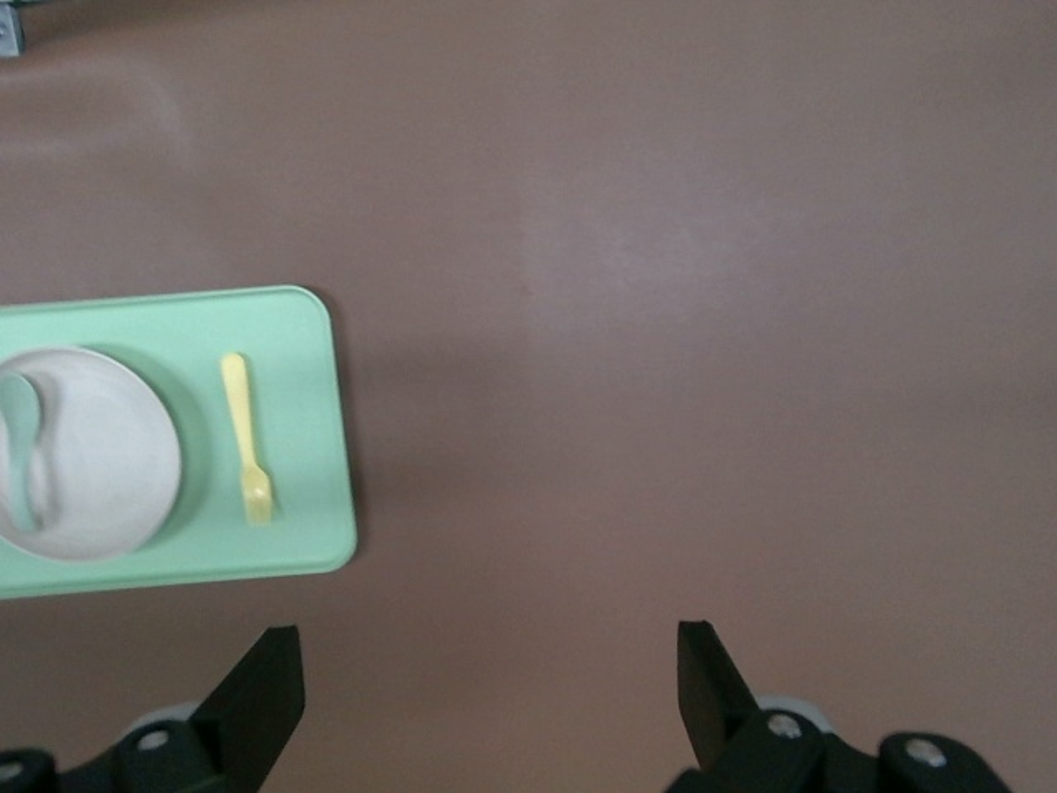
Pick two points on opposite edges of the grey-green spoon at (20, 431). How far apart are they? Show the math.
True size ≈ 14.2 cm
Edges: (20, 375), (20, 529)
Size in pixels = 529 - 375 = 154 px
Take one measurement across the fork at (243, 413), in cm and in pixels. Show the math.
True size ≈ 15.8 cm
Edges: (233, 352), (262, 522)
Size in pixels = sqrt((262 - 233)^2 + (522 - 352)^2) = 172 px
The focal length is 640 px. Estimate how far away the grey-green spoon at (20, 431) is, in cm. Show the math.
Distance = focal length * true size / size in pixels = 640 * 14.2 / 154 = 59.0 cm
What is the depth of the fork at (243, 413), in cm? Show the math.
Distance = focal length * true size / size in pixels = 640 * 15.8 / 172 = 58.8 cm
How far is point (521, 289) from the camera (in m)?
0.571
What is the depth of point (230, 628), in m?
0.613
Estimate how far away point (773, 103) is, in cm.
55.1
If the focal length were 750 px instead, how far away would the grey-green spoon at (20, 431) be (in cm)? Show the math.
Distance = focal length * true size / size in pixels = 750 * 14.2 / 154 = 69.2 cm
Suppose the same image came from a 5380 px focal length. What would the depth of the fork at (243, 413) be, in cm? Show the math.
Distance = focal length * true size / size in pixels = 5380 * 15.8 / 172 = 494.2 cm
